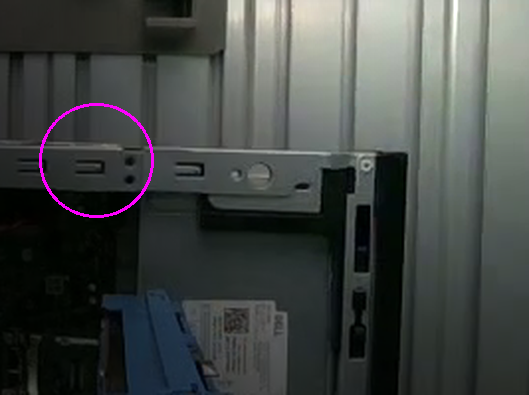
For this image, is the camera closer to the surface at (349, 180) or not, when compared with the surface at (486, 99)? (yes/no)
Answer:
Yes
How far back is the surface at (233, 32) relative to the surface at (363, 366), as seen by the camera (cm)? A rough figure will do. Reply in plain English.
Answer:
Around 15 centimetres, I think.
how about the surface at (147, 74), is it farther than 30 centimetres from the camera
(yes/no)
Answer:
Yes
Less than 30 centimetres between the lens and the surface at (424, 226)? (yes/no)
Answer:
No
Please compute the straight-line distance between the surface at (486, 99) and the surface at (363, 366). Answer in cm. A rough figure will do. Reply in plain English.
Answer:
Approximately 24 centimetres.
